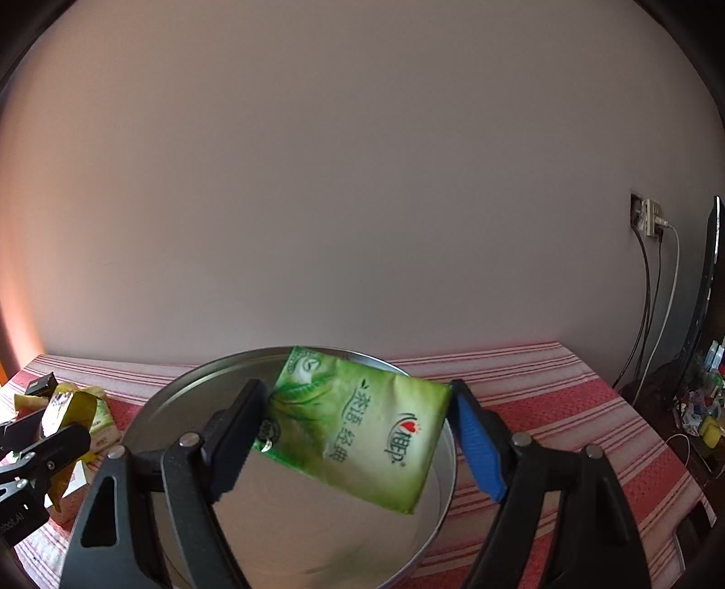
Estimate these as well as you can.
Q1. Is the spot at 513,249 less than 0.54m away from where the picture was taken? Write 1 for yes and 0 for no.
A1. 1

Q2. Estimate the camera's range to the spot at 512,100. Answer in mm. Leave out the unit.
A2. 272

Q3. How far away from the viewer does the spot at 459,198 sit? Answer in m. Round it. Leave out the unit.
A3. 0.32

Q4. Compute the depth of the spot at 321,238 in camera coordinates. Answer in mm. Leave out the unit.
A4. 322

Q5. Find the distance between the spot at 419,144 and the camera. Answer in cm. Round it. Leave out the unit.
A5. 29

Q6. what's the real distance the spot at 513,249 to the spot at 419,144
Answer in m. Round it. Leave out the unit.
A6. 0.19

